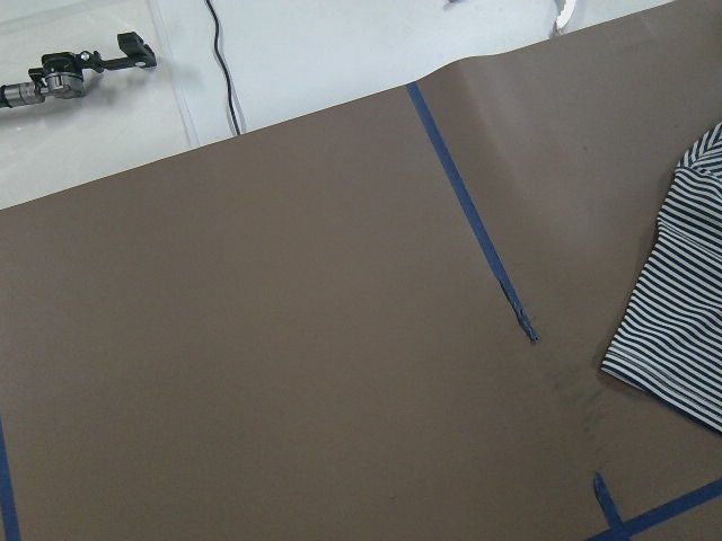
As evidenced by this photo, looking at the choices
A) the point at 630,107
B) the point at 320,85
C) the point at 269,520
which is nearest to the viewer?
the point at 269,520

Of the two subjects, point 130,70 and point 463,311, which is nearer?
point 463,311

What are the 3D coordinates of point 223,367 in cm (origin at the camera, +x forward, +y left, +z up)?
(40.5, 10.6, -7.3)

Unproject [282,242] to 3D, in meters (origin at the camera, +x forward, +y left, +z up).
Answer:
(0.436, 0.066, 0.026)

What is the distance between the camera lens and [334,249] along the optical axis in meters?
0.435

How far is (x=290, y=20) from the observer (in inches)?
24.43

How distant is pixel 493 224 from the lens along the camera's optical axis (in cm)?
44.3

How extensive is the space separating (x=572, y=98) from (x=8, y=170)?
57.7cm

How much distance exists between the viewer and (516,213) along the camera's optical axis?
0.446 meters

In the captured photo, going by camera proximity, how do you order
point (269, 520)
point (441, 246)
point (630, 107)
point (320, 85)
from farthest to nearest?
point (320, 85) → point (630, 107) → point (441, 246) → point (269, 520)

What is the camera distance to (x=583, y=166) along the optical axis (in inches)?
18.14

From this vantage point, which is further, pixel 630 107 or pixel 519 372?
pixel 630 107

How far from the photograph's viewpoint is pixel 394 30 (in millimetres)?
618

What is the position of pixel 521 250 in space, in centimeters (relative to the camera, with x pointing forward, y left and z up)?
(43.6, -13.3, 1.9)

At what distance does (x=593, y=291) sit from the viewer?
1.401 feet

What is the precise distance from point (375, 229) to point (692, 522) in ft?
1.053

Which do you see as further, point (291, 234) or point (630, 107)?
point (630, 107)

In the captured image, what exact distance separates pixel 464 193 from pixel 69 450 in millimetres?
369

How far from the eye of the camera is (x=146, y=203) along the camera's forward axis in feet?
1.460

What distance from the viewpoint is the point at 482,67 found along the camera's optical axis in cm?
48.8

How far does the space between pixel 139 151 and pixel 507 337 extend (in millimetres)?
426

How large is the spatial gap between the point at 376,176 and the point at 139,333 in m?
0.233

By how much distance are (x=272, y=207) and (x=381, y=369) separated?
6.43 inches
